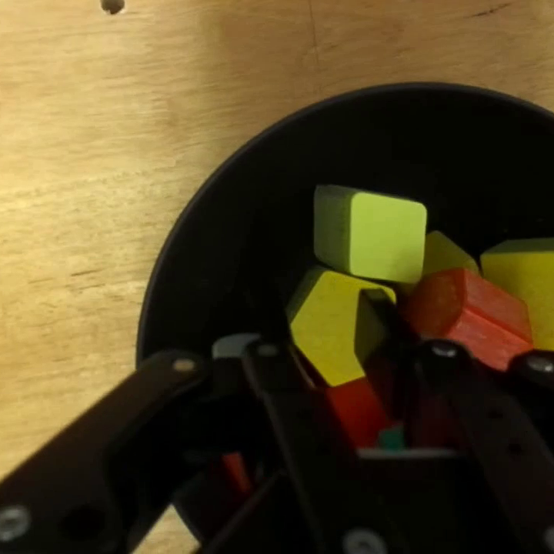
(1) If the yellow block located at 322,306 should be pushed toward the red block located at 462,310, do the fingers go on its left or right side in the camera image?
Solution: Left.
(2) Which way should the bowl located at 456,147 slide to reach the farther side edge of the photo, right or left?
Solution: Left.
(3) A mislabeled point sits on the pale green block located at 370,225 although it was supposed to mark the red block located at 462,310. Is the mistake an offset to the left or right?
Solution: Left.
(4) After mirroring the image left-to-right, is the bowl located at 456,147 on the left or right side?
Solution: Left.
